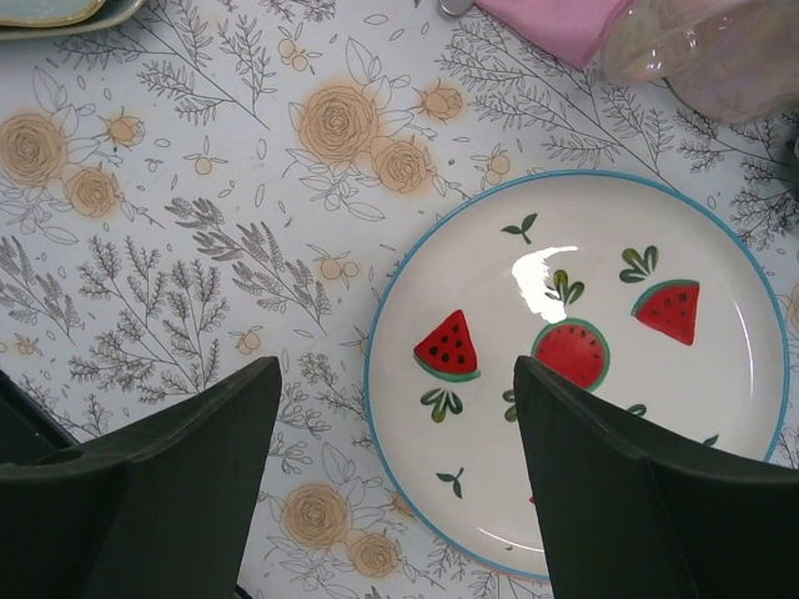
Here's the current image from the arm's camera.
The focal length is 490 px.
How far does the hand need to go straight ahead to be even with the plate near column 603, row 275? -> Still 8.9 centimeters.
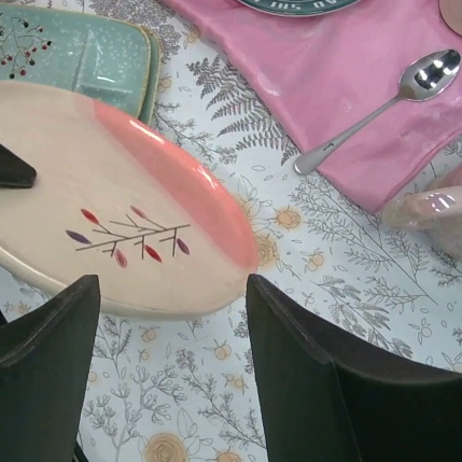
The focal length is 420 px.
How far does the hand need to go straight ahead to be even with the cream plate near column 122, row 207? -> Still 9.8 centimeters.
